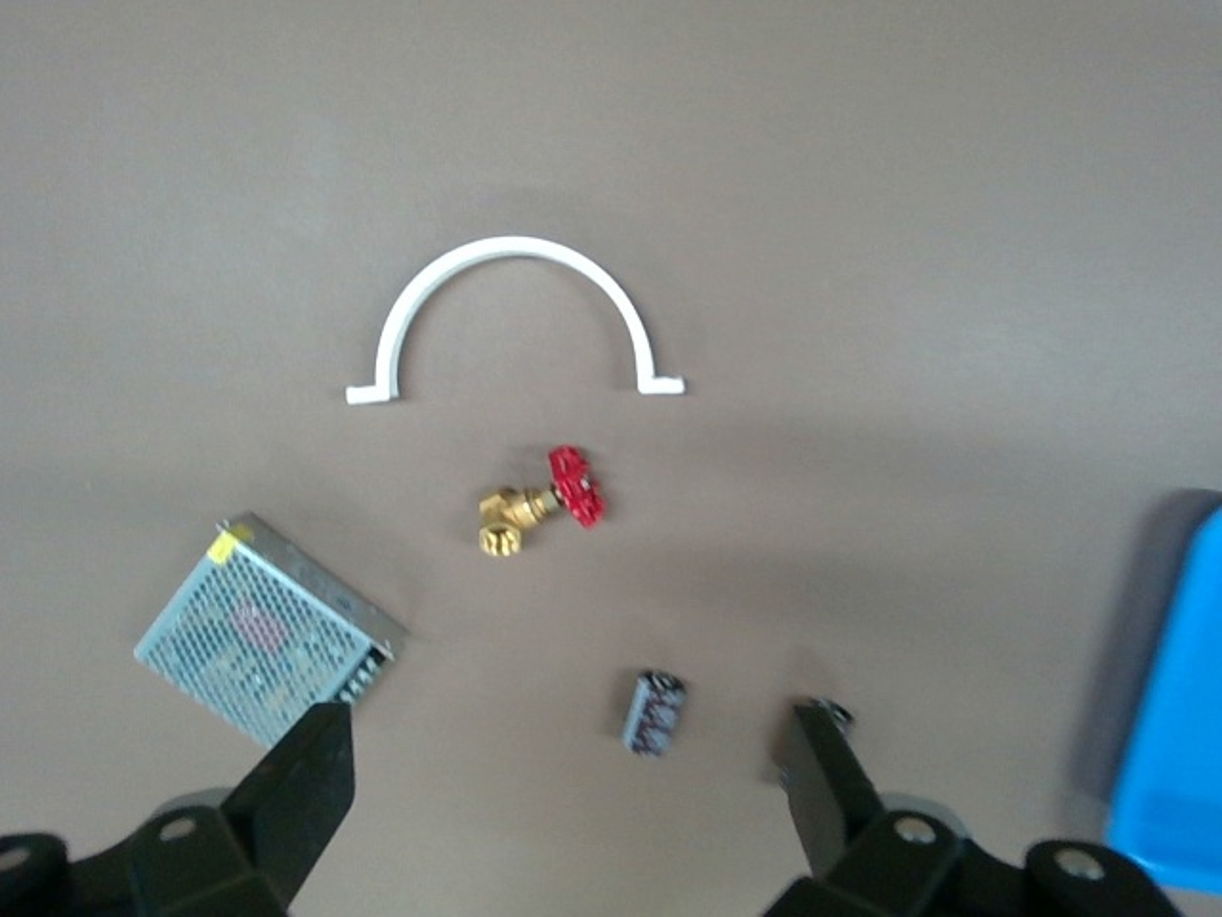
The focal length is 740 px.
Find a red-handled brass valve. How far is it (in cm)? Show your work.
Location: (510, 511)
Endpoints: (482, 519), (592, 480)
Size in pixels = √((592 - 482)² + (519 - 480)²) = 117 px
Real size ≈ 7.0 cm
Depth = focal length · real size / size in pixels = 740 · 7.0 / 117 = 44.3 cm
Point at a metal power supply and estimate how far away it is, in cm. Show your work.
Location: (264, 639)
Endpoints: (187, 581), (358, 700)
Size in pixels = √((358 - 187)² + (700 - 581)²) = 208 px
Real size ≈ 12.6 cm
Depth = focal length · real size / size in pixels = 740 · 12.6 / 208 = 44.8 cm
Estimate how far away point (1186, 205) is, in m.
0.448
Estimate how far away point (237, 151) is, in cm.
43.4
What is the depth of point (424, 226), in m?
0.443
